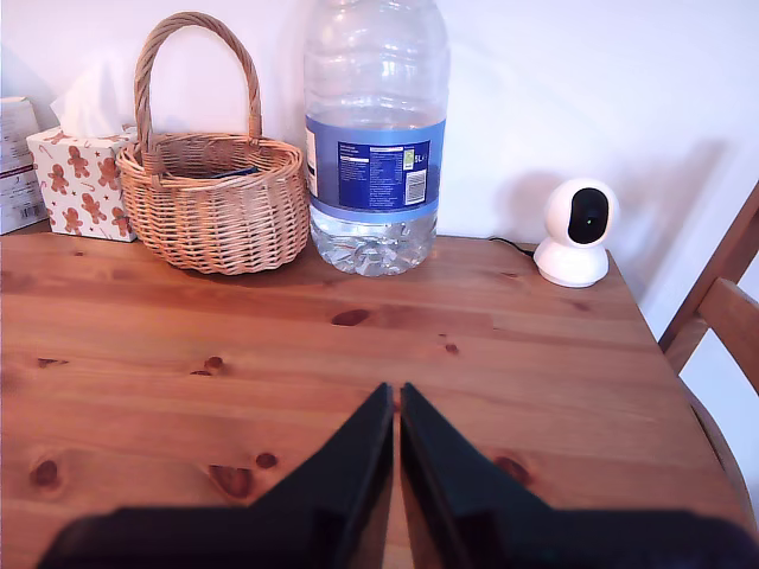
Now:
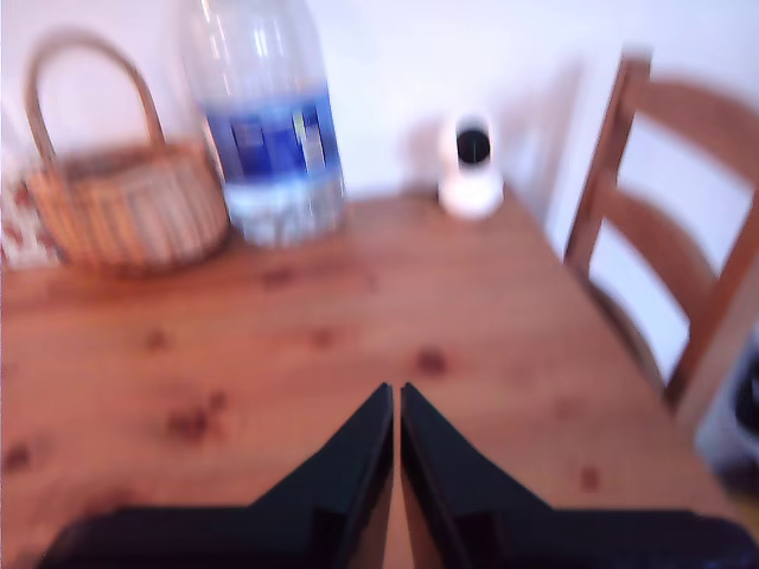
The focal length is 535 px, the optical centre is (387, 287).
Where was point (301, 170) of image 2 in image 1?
[399, 201]
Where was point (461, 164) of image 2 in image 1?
[571, 231]
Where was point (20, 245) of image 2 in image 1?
[95, 214]
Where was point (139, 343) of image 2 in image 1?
[195, 355]
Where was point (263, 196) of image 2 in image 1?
[352, 220]
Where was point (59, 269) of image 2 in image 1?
[128, 246]
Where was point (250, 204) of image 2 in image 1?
[337, 226]
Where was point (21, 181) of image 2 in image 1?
[111, 151]
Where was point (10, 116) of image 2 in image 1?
[114, 82]
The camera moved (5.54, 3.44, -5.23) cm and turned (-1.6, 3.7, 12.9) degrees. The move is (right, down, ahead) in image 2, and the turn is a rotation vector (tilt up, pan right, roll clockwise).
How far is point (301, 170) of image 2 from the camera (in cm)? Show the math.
Match in image 1: (399, 201)
Lens distortion: small
With the camera's turn undone = (399, 201) rotated by (1.6, -3.7, -12.9) degrees = (343, 189)
Parallax in x = 343 − 301 = 42 px
Pixels from centre = 343 − 387 = -44 px
Depth = (focal length × move right − pixels from centre × move ahead) / parallax = (535 × 5.54 − (-44) × (-5.23)) / 42 = (2963.9 − 230.12) / 42 = 2733.78 / 42 = 65.1 cm
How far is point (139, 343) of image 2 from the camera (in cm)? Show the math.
Match in image 1: (195, 355)
Lens distortion: small
With the camera's turn undone = (195, 355) rotated by (1.6, -3.7, -12.9) degrees = (175, 387)
Parallax in y = 387 − 343 = 44 px
Pixels from centre = 387 − 287 = 100 px
Depth = (focal length × move down − pixels from centre × move ahead) / parallax = (535 × 3.44 − 100 × (-5.23)) / 44 = (1840.4 − (-523)) / 44 = 2363.4 / 44 = 53.7 cm
